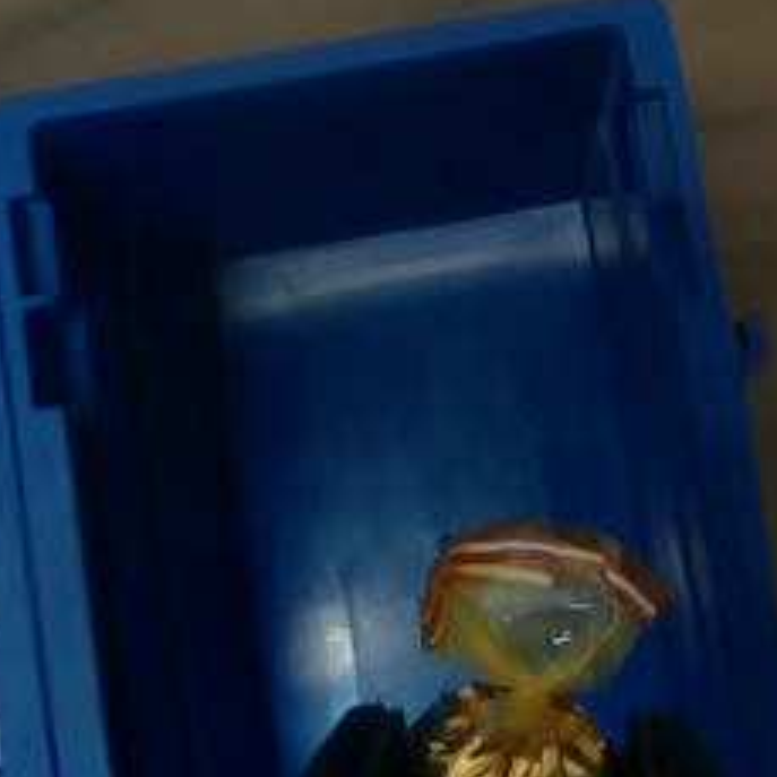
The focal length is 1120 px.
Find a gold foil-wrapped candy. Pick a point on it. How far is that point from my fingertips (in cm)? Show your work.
Where the fingertips would meet: pixel (539, 715), depth ≈ 9.9 cm
Gold foil-wrapped candy: pixel (537, 602), depth ≈ 8.8 cm
Forward = object depth − fingertip depth = 8.8 − 9.9 = -1.1 cm
Right of the fingertips ≈ 0.0 cm
Down from the fingertips ≈ -1.2 cm
Straight-line distance = √(forward² + right² + down²) = √((-1.1)² + 0.0² + (-1.2)²) = 1.6 cm
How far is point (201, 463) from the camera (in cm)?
20.5
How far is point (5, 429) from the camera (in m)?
0.15
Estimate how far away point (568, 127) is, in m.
0.20
